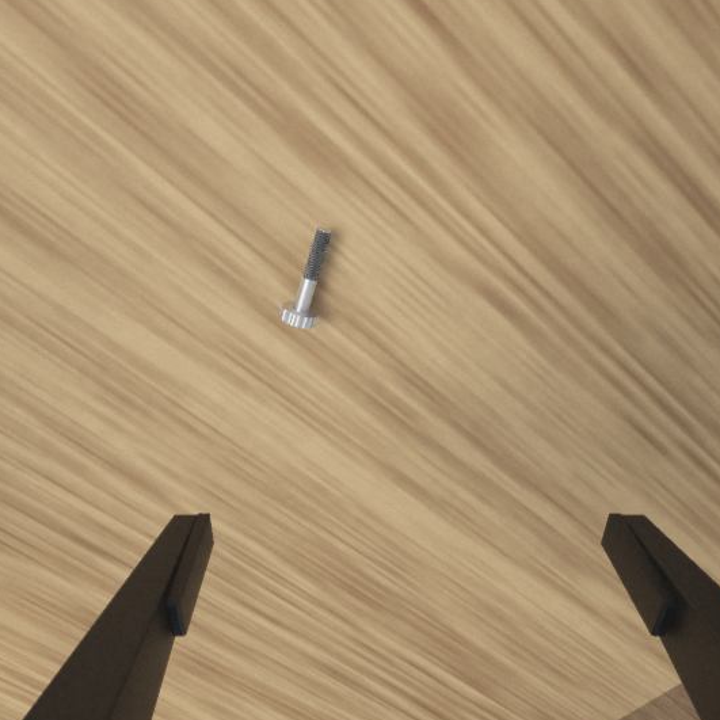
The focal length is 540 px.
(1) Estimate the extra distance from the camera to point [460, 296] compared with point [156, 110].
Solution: ~0.023 m
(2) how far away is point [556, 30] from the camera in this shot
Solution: ~0.144 m
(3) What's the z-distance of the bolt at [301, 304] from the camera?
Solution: ~0.166 m
